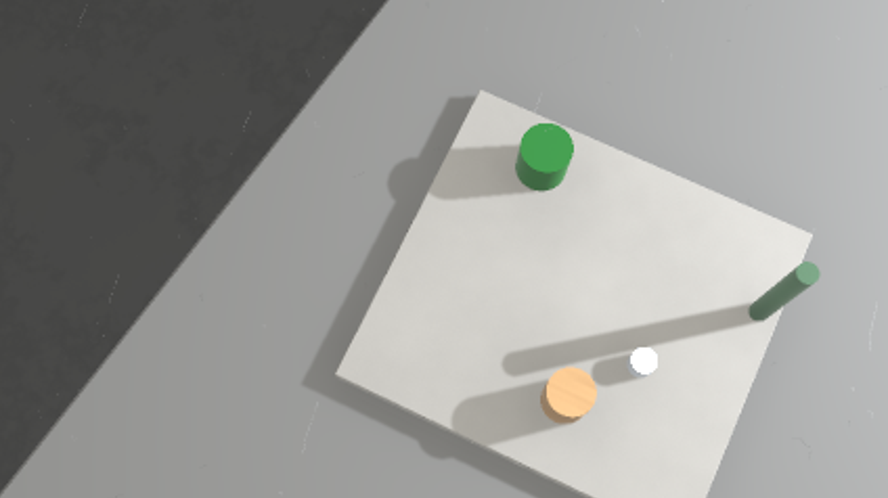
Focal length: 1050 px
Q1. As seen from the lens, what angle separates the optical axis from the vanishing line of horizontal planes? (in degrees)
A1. ~72°

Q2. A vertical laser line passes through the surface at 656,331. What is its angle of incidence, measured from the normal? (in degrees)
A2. ~0°

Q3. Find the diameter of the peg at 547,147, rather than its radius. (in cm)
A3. ~2.6 cm

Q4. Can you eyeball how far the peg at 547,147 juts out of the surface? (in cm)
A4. ~2.5 cm

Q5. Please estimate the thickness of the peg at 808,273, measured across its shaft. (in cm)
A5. ~1.0 cm

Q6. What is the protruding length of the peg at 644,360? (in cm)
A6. ~1.0 cm

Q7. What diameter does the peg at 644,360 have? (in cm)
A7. ~1.3 cm

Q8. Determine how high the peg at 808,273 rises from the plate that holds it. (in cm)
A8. ~6.7 cm

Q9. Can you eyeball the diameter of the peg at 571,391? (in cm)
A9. ~2.4 cm

